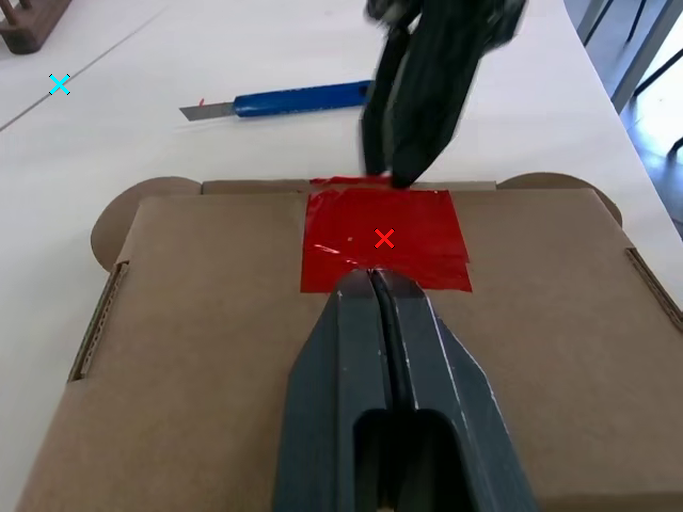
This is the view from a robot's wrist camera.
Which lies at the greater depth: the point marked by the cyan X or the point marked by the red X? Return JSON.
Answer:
{"answer": "point marked by the cyan X"}
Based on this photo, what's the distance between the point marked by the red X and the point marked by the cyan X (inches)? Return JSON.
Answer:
{"answer_in": 13.0}
